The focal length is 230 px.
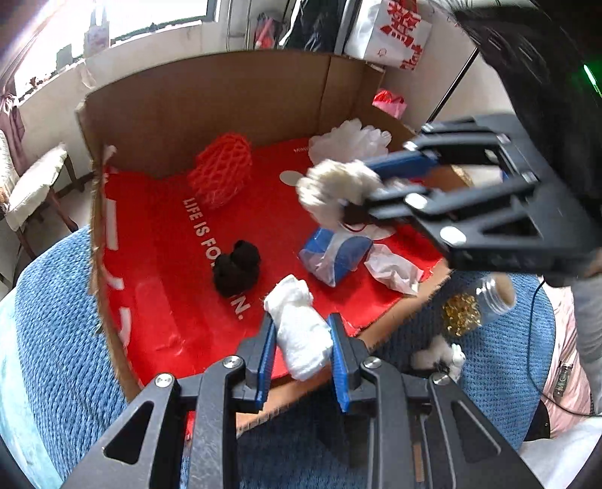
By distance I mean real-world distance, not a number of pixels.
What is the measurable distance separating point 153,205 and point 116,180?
53 mm

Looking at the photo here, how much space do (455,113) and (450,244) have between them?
3.494 feet

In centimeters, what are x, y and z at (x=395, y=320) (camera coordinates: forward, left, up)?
(15.2, -6.7, -4.2)

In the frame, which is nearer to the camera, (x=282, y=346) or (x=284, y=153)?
(x=282, y=346)

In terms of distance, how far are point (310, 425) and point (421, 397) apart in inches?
4.24

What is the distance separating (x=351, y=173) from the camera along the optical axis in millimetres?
111

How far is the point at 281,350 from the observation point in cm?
10.8

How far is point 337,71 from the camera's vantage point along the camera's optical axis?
0.227 meters

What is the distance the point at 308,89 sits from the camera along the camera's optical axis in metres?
0.237

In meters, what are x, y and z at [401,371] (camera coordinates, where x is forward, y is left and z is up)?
(0.167, -0.085, -0.094)

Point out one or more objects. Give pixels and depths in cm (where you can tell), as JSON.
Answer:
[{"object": "blue blanket", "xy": [63, 320]}, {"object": "jar", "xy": [478, 305], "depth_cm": 16.2}, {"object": "red net", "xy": [222, 173]}, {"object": "blue pouch", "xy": [334, 256], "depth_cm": 18.4}, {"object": "cardboard box", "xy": [211, 101], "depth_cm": 18.8}, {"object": "white cloth wad", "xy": [301, 331], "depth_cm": 10.6}]

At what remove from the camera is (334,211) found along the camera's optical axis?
0.116m

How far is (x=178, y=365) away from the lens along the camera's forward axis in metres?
0.123

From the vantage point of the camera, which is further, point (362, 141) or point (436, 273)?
point (362, 141)

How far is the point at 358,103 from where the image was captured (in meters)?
0.289

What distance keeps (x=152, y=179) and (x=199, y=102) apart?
103 millimetres

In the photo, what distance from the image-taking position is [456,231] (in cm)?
7.6

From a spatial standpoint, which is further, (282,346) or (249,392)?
(282,346)
